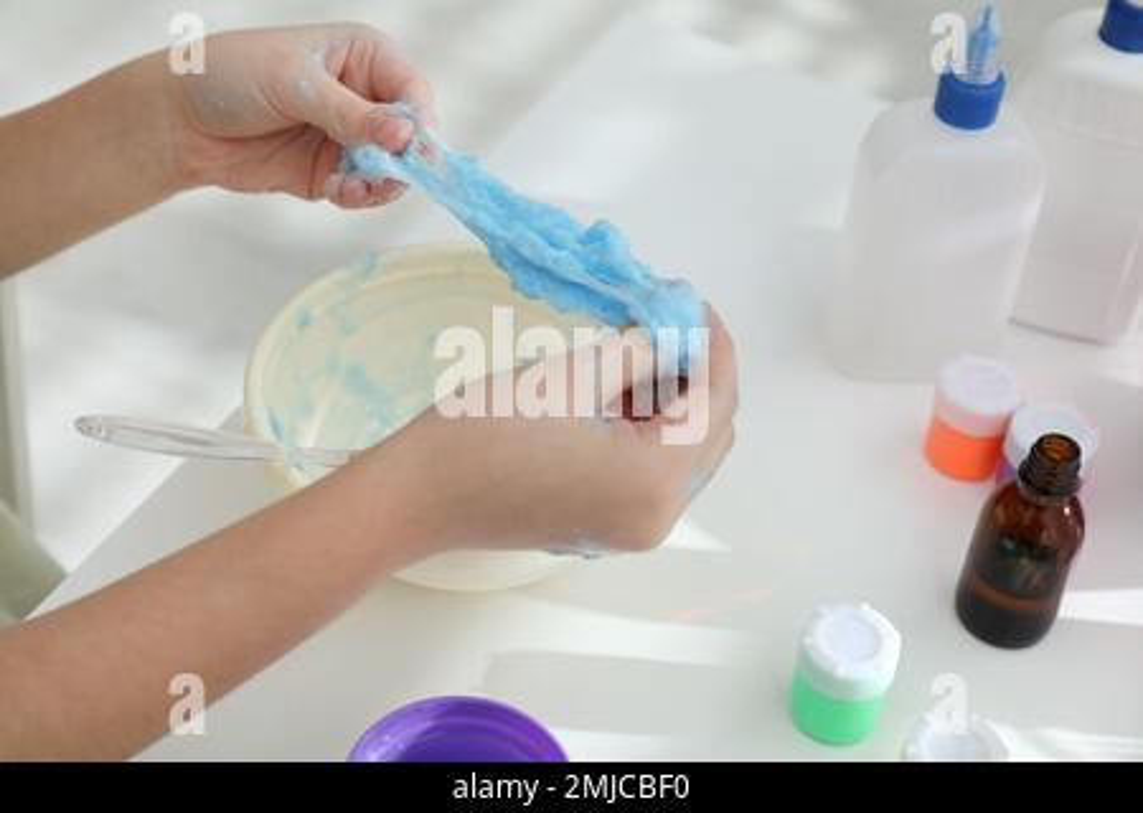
Q: What's the camera's distance to the brown glass bottle at pixel (1024, 550), in centimeters? Just the number.
A: 100.5
Q: What distance separates the clear plastic container at pixel (933, 242) from the camera, in centimeters? Just the number.
A: 107.5
Q: Ranking pixel (534, 329) and pixel (6, 666) by distance from the camera, which comes out farther?
A: pixel (534, 329)
Q: Compute the depth of the white plastic bowl in camera coordinates. (Unit: centimeters) Just the number.
A: 110.7
Q: How far into the scene is pixel (770, 415), counting from the camera, in centimeters? Just the number.
A: 111.0
Q: Where along the depth axis is pixel (351, 494), counting from the camera, in centimeters? Just the number.
A: 94.3
Q: How distant is the clear plastic container at pixel (933, 242) from the brown glass bottle at pixel (1024, 550), in centimeters? Just the number.
A: 15.0
